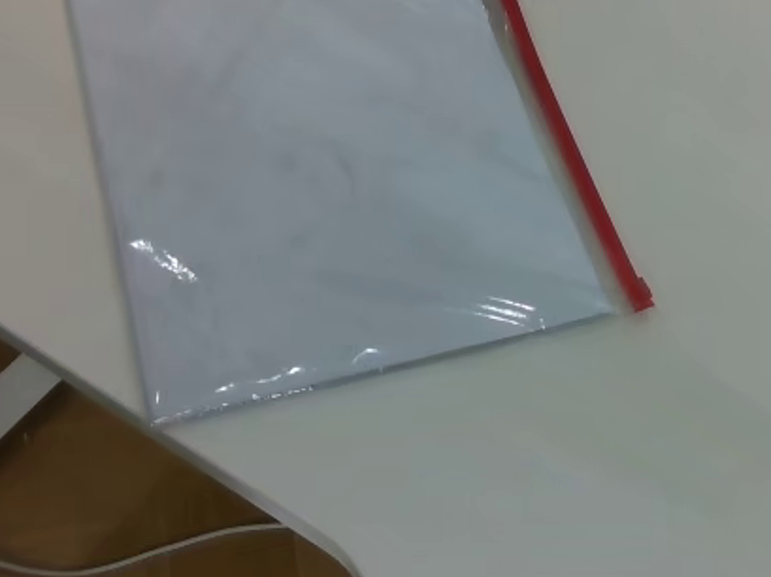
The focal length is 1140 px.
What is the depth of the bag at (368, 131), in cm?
58.0
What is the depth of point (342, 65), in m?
0.618
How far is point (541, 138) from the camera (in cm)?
60.3
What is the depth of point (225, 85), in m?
0.606
